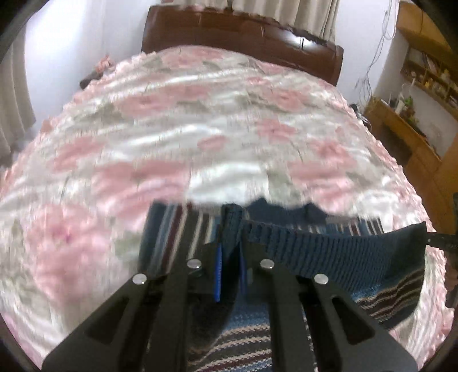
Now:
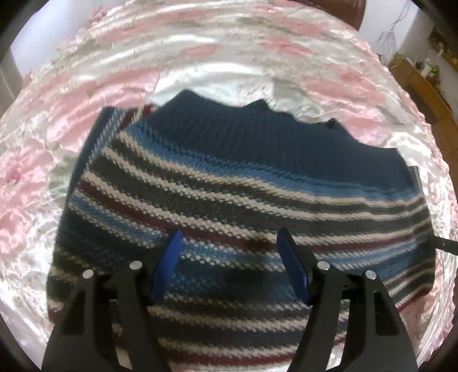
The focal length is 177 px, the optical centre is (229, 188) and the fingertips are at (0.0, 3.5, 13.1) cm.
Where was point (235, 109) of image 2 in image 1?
[246, 208]
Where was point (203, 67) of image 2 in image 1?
[220, 167]
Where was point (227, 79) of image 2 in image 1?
[237, 178]
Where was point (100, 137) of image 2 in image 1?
[160, 227]
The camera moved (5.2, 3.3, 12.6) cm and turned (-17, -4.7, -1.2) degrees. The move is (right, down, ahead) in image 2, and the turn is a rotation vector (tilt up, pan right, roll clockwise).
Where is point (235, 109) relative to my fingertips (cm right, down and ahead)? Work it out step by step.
Same point in image 1: (246, 208)
Lens distortion: too large to triangulate
Depth: about 19.4 cm
Right of the camera: about 0.8 cm
Down from the camera: about -9.4 cm
Offset = (right, down, depth) - fingertips = (0.8, -9.4, 19.4) - (0.0, 3.5, 13.1) = (0.8, -12.9, 6.3) cm
If I closed now, would that point be between the fingertips? no
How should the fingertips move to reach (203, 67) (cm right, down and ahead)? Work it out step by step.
Same point in image 1: (220, 167)
Lens distortion: too large to triangulate
Depth: about 22.7 cm
Right of the camera: about -4.0 cm
Down from the camera: about -18.9 cm
Offset = (right, down, depth) - fingertips = (-4.0, -18.9, 22.7) - (0.0, 3.5, 13.1) = (-4.0, -22.4, 9.6) cm
If I closed now, would that point be between the fingertips? no
